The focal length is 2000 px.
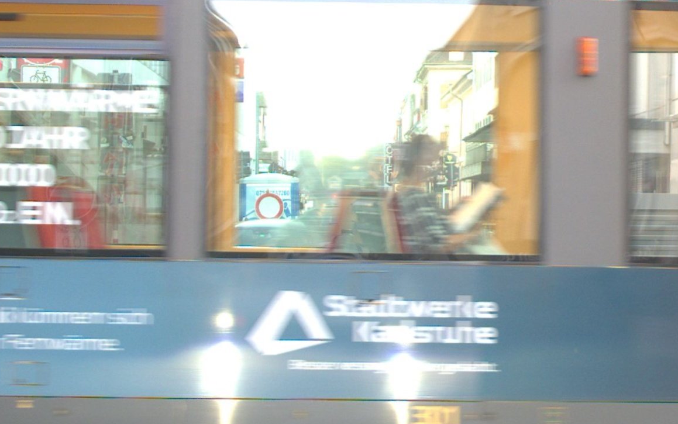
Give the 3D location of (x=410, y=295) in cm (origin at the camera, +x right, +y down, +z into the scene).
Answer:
(34, 39, 947)

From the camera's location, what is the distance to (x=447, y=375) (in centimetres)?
948

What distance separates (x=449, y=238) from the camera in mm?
9576

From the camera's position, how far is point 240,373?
9442 millimetres

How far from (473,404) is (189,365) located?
1.35 metres

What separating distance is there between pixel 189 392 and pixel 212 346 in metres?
0.24

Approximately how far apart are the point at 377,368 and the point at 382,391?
123 mm

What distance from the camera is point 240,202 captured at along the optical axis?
31.0 ft

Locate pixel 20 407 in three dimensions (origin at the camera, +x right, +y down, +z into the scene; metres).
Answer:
(-1.50, 0.91, 9.46)

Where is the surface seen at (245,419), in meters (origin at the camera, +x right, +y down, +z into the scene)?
(-0.44, 0.97, 9.43)

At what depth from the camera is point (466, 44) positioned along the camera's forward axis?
38.7 feet

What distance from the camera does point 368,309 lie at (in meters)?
9.44

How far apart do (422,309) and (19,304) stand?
1.90 metres

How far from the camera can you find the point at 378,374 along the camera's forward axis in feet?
31.0

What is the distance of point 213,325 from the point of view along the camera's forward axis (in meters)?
9.44

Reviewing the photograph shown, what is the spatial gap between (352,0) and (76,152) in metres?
1.48

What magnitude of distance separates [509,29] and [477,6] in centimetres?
230

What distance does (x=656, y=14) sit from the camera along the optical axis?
9.56m
